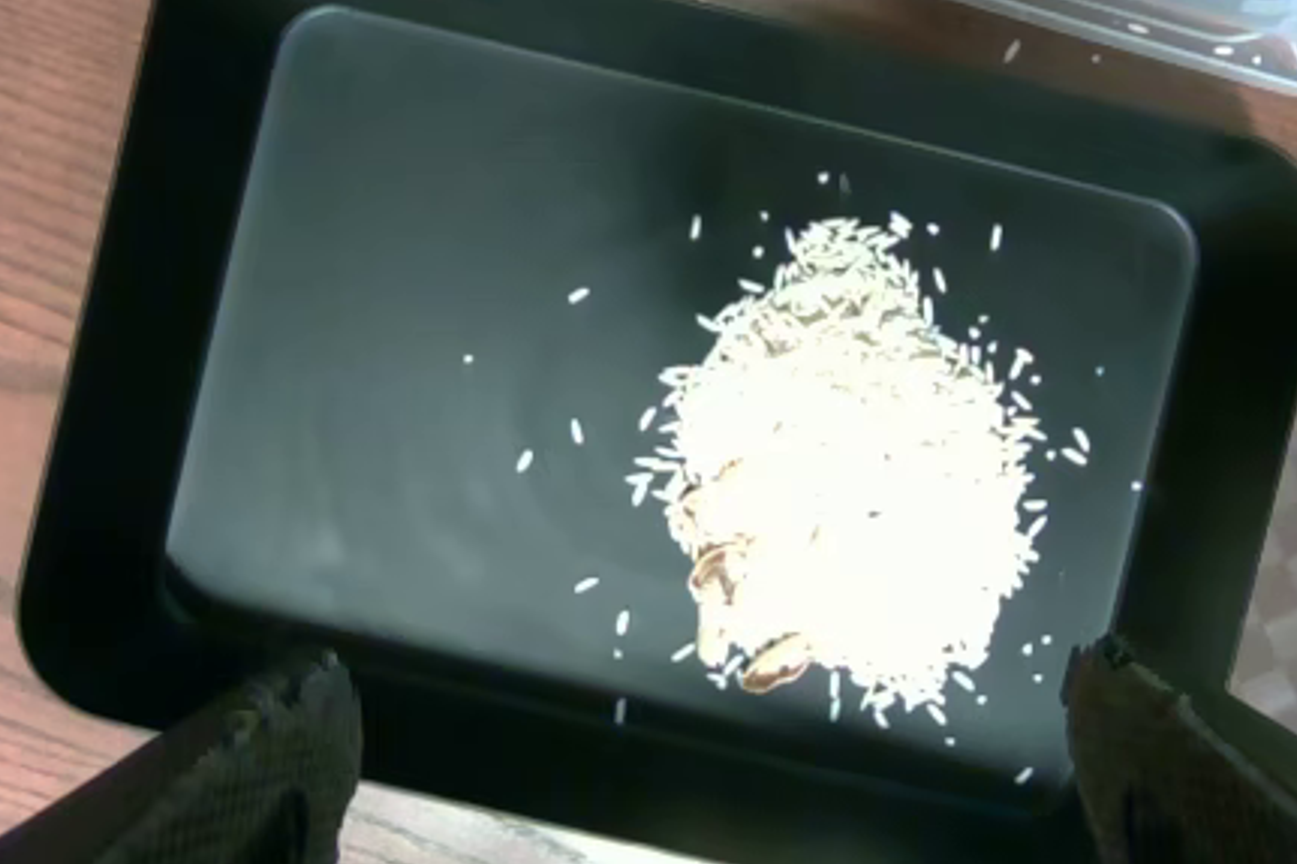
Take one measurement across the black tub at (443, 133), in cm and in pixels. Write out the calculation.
Physical size ≈ 27.3 cm
Opposite edges: (91, 287), (1253, 562)
Size in the image = √((1253 − 91)² + (562 − 287)²) = 1194 px
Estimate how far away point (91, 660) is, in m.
0.227
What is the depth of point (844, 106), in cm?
24.8
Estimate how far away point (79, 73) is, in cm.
25.6
